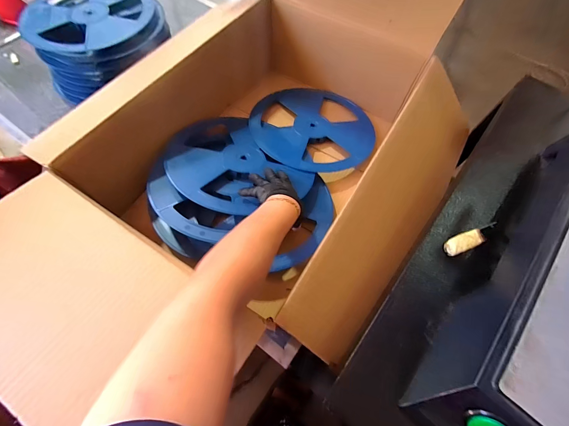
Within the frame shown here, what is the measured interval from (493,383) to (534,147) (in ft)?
1.460

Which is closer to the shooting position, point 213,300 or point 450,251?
point 213,300

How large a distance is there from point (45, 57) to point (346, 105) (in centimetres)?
80.8

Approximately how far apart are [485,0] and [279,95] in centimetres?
215.6

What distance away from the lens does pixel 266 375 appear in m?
0.921

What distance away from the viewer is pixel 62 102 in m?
0.796

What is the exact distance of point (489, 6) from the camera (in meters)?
1.879

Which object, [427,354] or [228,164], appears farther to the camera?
[228,164]

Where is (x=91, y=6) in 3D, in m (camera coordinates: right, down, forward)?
(-0.518, -0.555, 0.724)

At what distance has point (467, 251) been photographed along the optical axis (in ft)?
1.194

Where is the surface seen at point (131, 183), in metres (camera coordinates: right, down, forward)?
(-0.337, -0.066, 0.592)

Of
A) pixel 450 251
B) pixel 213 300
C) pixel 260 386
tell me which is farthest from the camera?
pixel 260 386

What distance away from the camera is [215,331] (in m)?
0.225

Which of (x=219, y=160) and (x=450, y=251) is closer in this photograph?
(x=450, y=251)

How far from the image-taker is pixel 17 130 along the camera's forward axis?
0.729 metres

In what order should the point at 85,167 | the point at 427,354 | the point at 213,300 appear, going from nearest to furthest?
the point at 213,300
the point at 427,354
the point at 85,167

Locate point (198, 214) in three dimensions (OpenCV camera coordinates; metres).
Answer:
(-0.178, 0.003, 0.554)

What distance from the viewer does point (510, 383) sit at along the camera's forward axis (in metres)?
0.224

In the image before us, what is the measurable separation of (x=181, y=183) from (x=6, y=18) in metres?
1.030

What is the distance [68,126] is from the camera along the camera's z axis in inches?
22.95

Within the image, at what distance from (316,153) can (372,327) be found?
1.526ft

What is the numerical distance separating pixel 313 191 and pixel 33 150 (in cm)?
58.4

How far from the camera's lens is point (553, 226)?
299 millimetres
